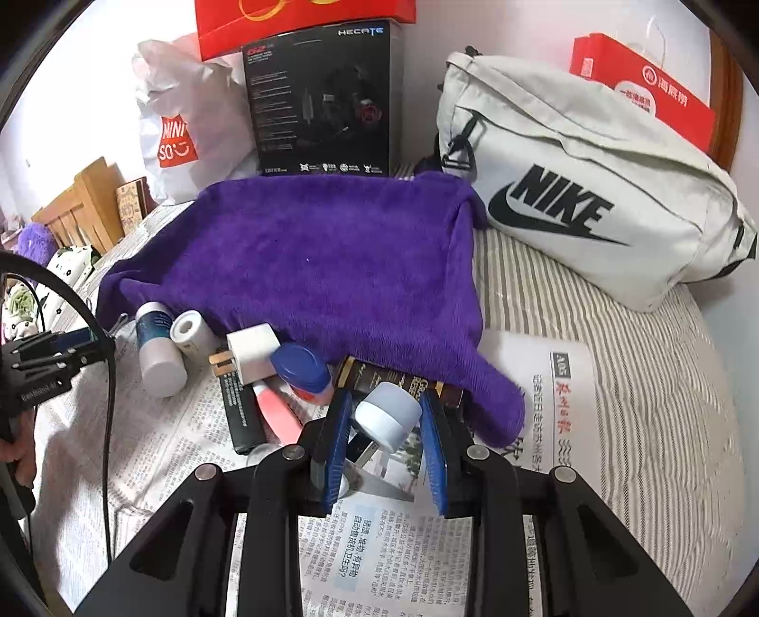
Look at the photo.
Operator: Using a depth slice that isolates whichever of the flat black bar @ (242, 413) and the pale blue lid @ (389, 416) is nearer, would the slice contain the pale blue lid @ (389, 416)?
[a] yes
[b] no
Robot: [a] yes
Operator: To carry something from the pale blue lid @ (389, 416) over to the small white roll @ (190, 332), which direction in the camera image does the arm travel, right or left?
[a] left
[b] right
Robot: [a] left
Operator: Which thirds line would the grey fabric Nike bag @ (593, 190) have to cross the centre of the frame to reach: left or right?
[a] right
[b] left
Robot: [b] left
